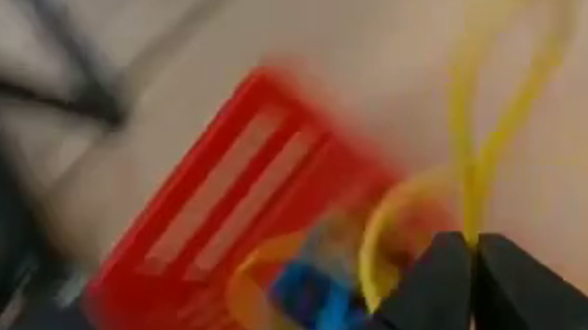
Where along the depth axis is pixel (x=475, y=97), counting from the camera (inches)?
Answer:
Its depth is about 10.4 inches.
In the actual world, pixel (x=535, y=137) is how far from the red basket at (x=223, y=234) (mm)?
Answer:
Just about 134 millimetres.
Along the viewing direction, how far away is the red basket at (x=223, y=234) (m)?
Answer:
Roughly 0.289 metres from the viewpoint.
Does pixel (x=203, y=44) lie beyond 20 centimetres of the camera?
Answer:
Yes
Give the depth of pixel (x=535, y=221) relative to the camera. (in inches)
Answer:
Around 9.7 inches.
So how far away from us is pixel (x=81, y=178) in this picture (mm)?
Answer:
Estimated at 354 millimetres.
